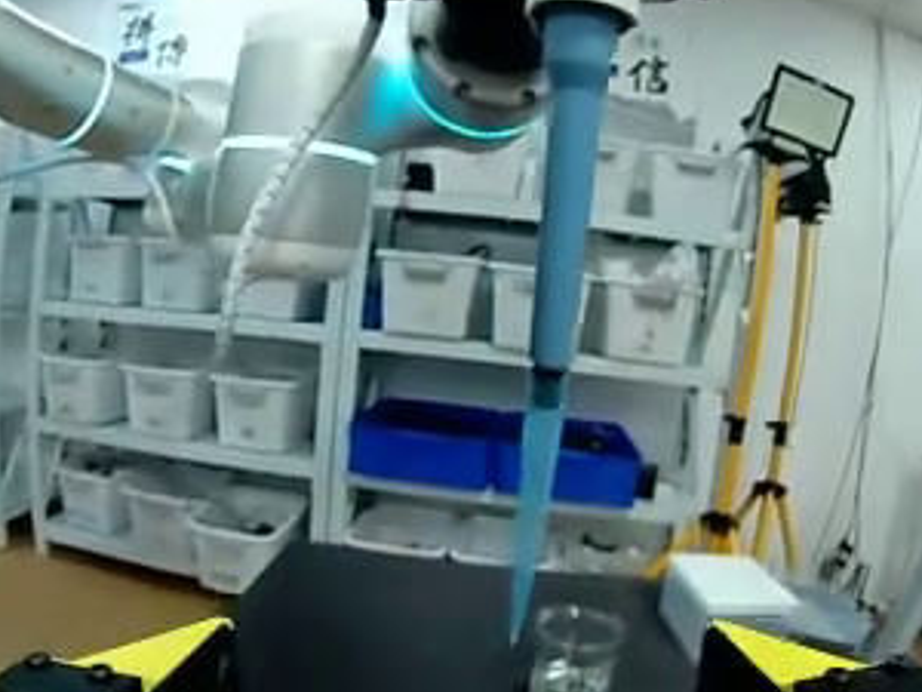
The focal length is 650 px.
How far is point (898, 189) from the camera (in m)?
2.226
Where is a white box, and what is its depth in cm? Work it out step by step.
Location: (422, 284)
Opposite edges: (382, 291), (471, 298)
Apparent span = sqrt((471 - 382)^2 + (298 - 291)^2) = 89 px
Actual span: about 25.2 cm
Depth = focal length * actual span / apparent span = 650 * 25.2 / 89 = 184.0 cm
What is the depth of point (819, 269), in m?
2.288
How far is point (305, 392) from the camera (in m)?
2.053
